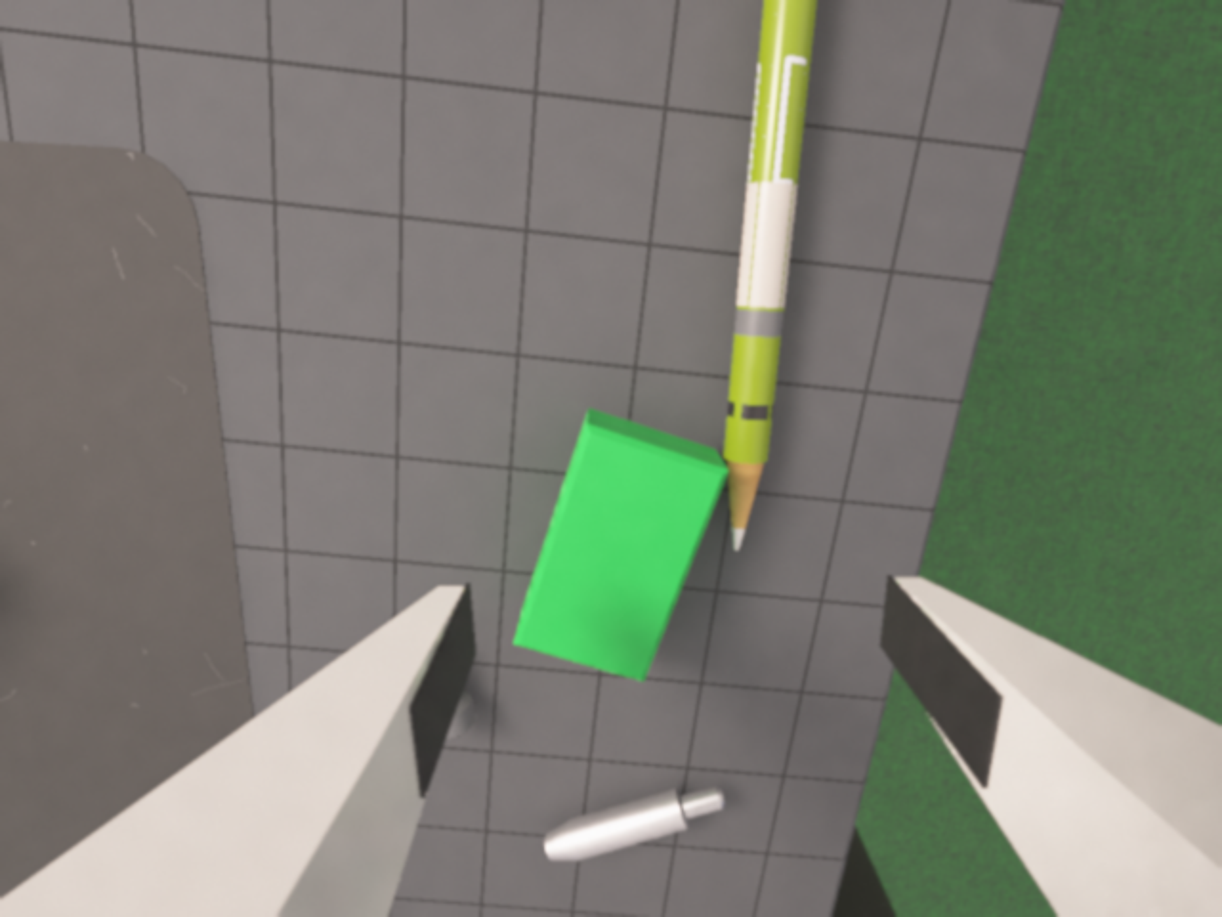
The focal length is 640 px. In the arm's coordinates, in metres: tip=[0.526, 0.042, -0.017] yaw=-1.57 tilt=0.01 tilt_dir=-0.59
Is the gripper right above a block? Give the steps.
Block: pixel (619, 545)
Spot straight below the gripper: (664, 552)
Error right in the image ≈ -0.010 m
Error up in the image ≈ 0.002 m
Image right, in the arm's axes = (cos(yaw), sin(yaw)) = (cos(-1.57), sin(-1.57)) = (0.001, -1.000)
Image up, in the arm's axes = (-sin(yaw), cos(yaw)) = (1.000, 0.001)
Move = error right × image right + error up × image up = -0.010 × (0.001, -1.000) + 0.002 × (1.000, 0.001) = (0.002, 0.010) m
New position = tip + move = (0.526, 0.042) + (0.002, 0.010) = (0.528, 0.052) m
Distance to move = √(0.002² + 0.010²) = 0.010 m
Lined up (within 0.02 m)? 0.010 < 0.02, so yes
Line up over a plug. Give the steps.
Plug: pixel (631, 824)
Spot straight below the gripper: (664, 552)
Error right in the image ≈ -0.008 m
Error up in the image ≈ -0.079 m
Image right, in the arm's axes = (cos(yaw), sin(yaw)) = (cos(-1.57), sin(-1.57)) = (0.001, -1.000)
Image up, in the arm's axes = (-sin(yaw), cos(yaw)) = (1.000, 0.001)
Move = error right × image right + error up × image up = -0.008 × (0.001, -1.000) + (-0.079) × (1.000, 0.001) = (-0.079, 0.008) m
New position = tip + move = (0.526, 0.042) + (-0.079, 0.008) = (0.447, 0.050) m
Distance to move = √((-0.079)² + 0.008²) = 0.079 m
Lined up already (within 0.02 m)? 0.079 ≥ 0.02, so no
